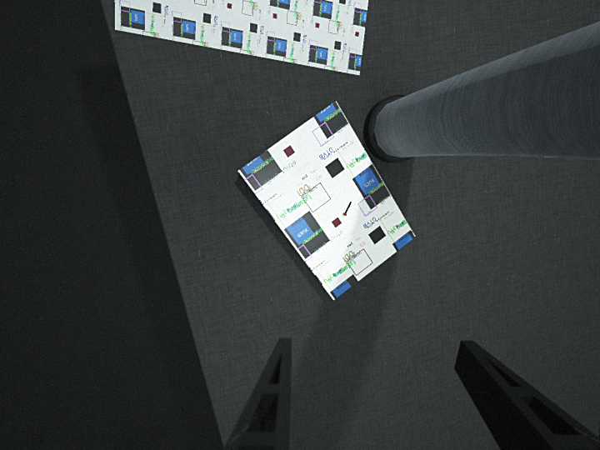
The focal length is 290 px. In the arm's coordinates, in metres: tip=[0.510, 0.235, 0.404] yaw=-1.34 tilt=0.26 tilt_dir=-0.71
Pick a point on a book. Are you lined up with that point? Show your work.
Book: at (320, 197)
Where the gripper would land: (271, 219)
Gap right in the picture: about 0.062 m
Gap up in the picture: about 0.034 m
Picture right, in the arm's axes = (cos(yaw), sin(yaw)) = (cos(-1.34), sin(-1.34)) = (0.229, -0.973)
Picture up, in the arm's axes = (-sin(yaw), cos(yaw)) = (0.973, 0.229)
Move = gap right * picture right + gap up * picture up = 0.062 * (0.229, -0.973) + 0.034 * (0.973, 0.229) = (0.047, -0.053) m
New position = tip + move = (0.510, 0.235) + (0.047, -0.053) = (0.557, 0.182) m
Distance to move = sqrt(0.047^2 + (-0.053)^2) = 0.071 m
Lined up (within 0.02 m)? 0.071 >= 0.02, so no
